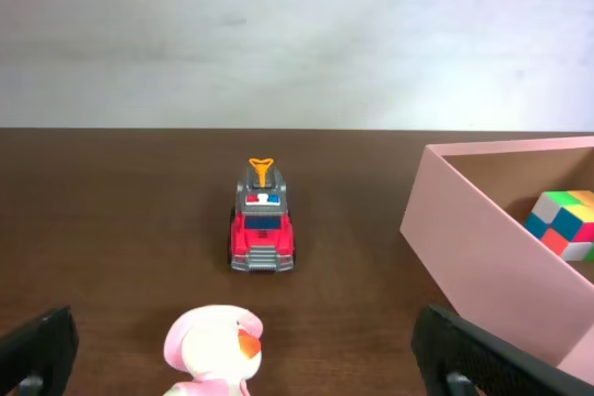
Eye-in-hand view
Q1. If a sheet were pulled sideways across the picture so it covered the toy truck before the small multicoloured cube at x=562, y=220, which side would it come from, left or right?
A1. Left.

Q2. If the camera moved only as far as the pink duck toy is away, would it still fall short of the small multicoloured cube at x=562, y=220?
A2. Yes.

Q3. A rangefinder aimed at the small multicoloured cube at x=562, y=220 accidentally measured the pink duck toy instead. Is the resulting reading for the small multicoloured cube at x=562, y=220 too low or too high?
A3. Too low.

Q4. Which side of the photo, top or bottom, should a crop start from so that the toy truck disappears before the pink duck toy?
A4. Top.

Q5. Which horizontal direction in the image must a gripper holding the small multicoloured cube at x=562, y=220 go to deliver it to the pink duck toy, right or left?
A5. Left.

